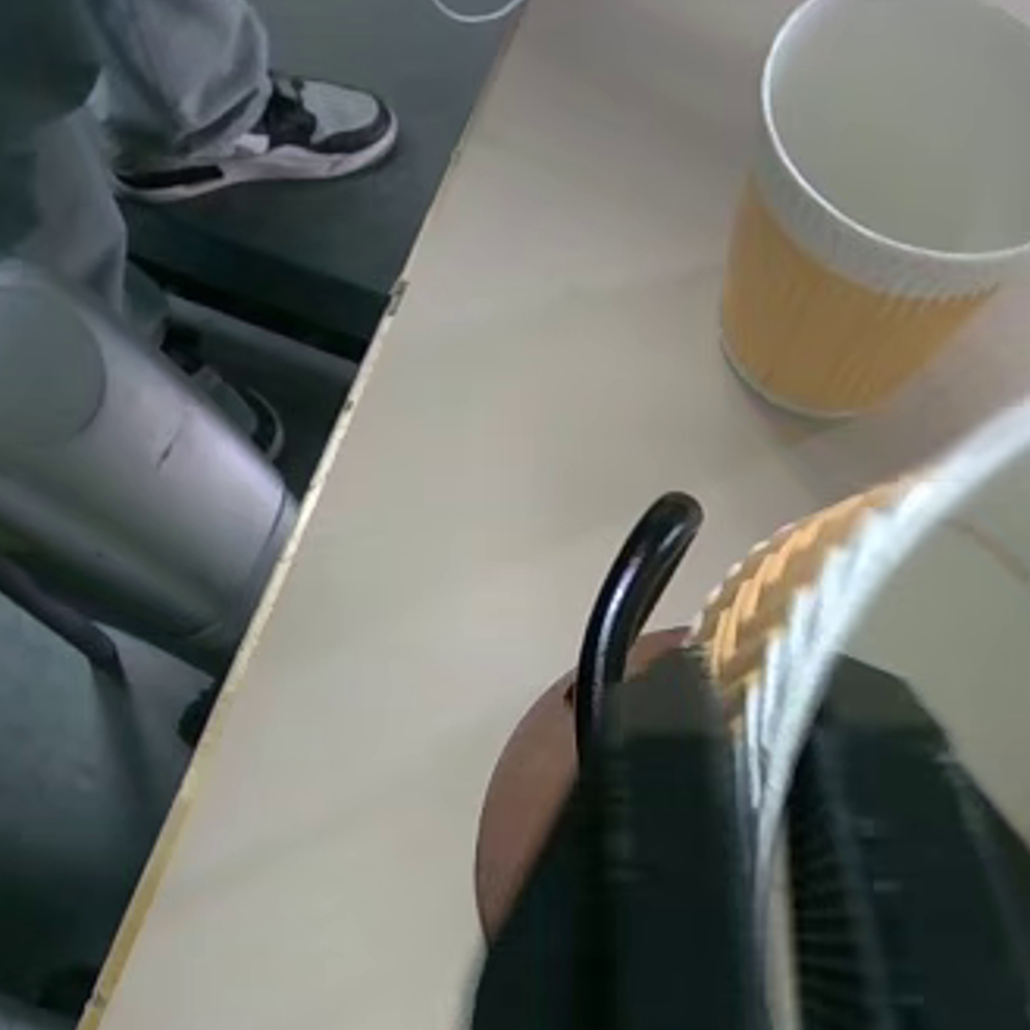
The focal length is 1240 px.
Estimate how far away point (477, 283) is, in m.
0.324
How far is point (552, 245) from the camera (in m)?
0.331
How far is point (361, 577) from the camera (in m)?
0.290
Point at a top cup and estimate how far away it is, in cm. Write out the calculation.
Position in the image: (925, 158)
Endpoints: (724, 321), (1026, 26)
Apparent size = sqrt((1026 - 724)^2 + (321 - 26)^2) = 422 px
Physical size ≈ 9.2 cm
Distance = focal length * physical size / apparent size = 1240 * 9.2 / 422 = 27.0 cm
